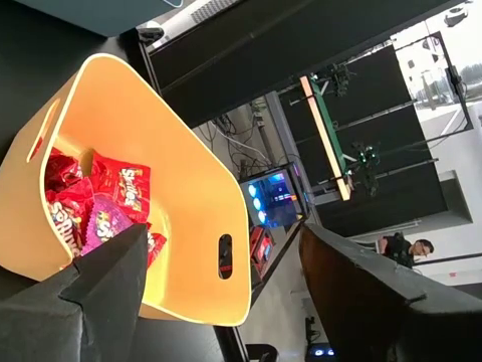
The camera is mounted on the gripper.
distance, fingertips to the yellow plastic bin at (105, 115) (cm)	26.9
